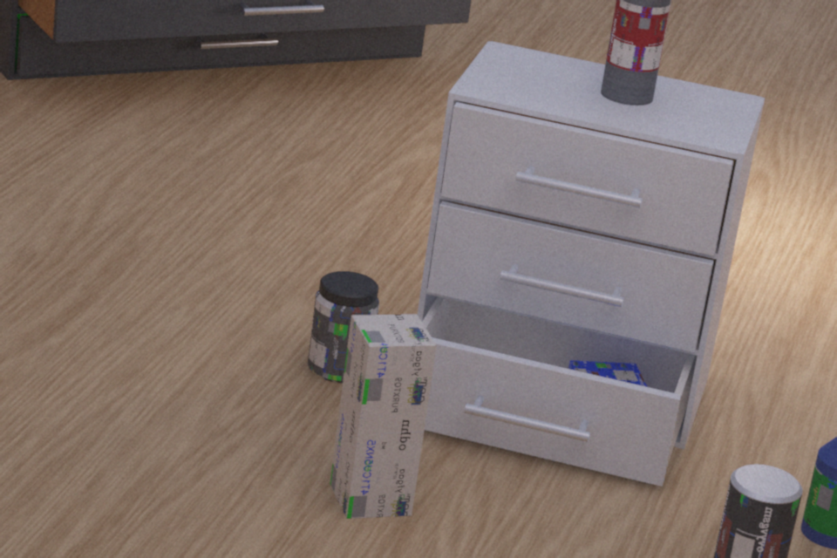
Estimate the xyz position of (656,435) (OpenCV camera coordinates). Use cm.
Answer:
(25.8, 17.0, 248.4)

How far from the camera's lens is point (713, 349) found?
276.4 centimetres

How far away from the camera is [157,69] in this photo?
3.49m

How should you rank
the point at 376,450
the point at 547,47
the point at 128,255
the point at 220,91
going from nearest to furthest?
the point at 376,450 → the point at 128,255 → the point at 220,91 → the point at 547,47

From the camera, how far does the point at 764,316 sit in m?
2.97

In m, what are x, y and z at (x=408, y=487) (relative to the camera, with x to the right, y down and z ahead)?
(-0.010, 0.217, 2.380)

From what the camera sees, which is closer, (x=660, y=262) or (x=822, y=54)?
(x=660, y=262)

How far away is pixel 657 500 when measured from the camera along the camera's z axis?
2.49 m

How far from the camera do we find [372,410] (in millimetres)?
2325

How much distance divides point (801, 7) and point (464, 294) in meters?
1.84

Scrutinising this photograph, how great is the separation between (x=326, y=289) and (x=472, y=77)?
0.29 m

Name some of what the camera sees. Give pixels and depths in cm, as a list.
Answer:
- box [382, 415]: 233.1 cm

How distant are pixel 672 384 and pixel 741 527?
376 mm

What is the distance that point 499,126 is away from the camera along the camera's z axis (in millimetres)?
2501

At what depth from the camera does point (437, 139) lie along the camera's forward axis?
3.39 metres

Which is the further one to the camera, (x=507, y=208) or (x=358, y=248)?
(x=358, y=248)

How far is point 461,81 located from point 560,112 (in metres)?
0.12

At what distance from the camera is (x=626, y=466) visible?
8.226 feet
